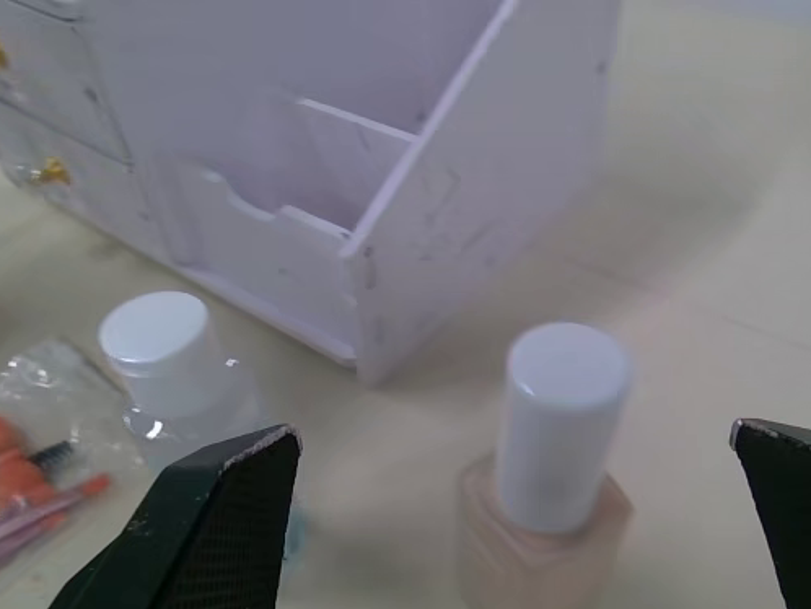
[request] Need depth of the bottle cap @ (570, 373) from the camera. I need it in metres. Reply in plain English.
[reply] Along the camera's viewing axis, the bottle cap @ (570, 373) is 0.120 metres out.
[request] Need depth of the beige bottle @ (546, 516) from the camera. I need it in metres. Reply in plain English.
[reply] Along the camera's viewing axis, the beige bottle @ (546, 516) is 0.144 metres out.
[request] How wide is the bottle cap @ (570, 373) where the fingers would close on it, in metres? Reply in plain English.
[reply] From the image, the width of the bottle cap @ (570, 373) is estimated at 0.022 metres.
